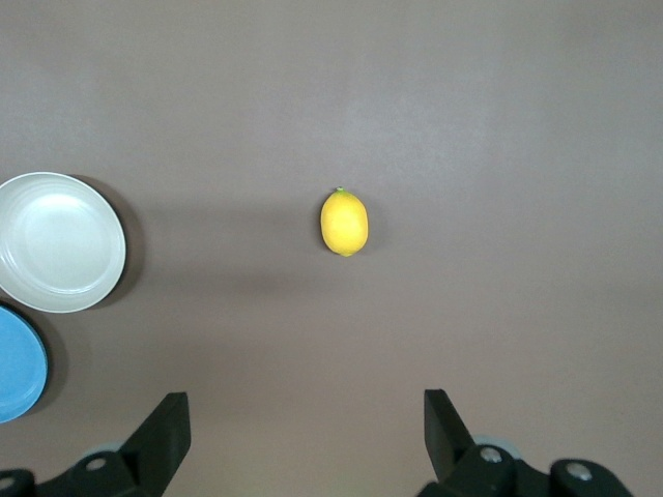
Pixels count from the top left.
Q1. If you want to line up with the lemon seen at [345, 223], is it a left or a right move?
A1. Right

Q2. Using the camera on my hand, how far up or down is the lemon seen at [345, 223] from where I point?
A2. Up 5.3 cm

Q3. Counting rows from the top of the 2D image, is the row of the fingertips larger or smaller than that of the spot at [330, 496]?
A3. Smaller

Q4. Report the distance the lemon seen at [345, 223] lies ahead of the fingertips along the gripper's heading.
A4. 36.3 cm

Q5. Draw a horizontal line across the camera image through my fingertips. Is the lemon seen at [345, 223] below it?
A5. No

